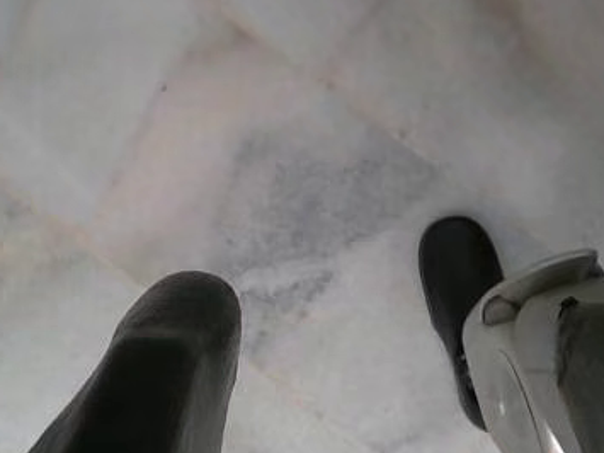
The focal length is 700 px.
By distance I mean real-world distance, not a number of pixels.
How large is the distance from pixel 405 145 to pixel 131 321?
1.830 feet

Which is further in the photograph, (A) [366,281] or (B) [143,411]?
(A) [366,281]

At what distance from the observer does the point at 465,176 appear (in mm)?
618

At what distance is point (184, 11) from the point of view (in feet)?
2.103

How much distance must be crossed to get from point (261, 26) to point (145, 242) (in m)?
0.227

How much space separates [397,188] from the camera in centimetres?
62.6

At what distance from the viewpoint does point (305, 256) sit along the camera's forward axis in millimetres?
642

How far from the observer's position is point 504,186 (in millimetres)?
614

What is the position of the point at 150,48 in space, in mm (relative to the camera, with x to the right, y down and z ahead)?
(-137, -163, 648)

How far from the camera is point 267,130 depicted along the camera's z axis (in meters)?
0.638

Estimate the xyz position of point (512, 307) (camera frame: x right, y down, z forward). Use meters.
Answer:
(0.096, 0.036, 0.305)

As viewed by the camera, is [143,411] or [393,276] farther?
[393,276]

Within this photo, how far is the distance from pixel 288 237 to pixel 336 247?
4.5 cm

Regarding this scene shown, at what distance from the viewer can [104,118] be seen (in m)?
0.659

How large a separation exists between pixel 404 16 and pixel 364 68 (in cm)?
5.8

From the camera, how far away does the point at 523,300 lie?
301 mm

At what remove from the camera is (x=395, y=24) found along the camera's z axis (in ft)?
2.026

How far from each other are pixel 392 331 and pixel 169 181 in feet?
0.819

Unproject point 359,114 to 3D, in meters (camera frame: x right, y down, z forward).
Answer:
(0.055, -0.100, 0.627)

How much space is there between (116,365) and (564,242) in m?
0.595

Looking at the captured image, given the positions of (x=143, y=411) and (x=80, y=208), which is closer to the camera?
(x=143, y=411)
